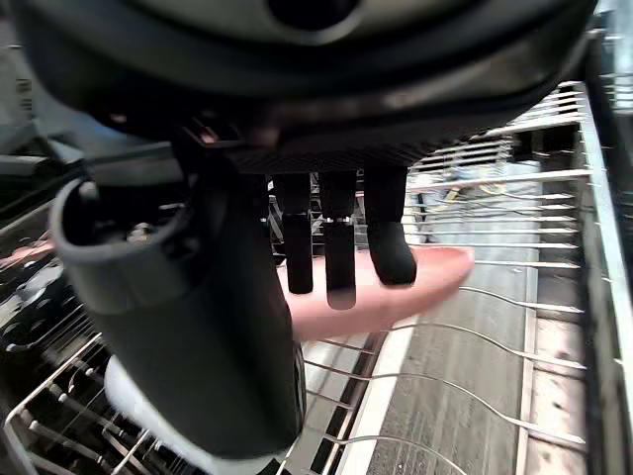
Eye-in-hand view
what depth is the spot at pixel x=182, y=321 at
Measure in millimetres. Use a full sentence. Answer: The spot at pixel x=182, y=321 has a depth from the camera of 53 mm.
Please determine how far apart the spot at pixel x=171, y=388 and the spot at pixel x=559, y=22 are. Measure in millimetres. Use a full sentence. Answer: Measured point to point, the spot at pixel x=171, y=388 and the spot at pixel x=559, y=22 are 94 mm apart.
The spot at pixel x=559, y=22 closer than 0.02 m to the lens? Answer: no
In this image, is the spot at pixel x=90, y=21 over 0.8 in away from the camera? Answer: yes
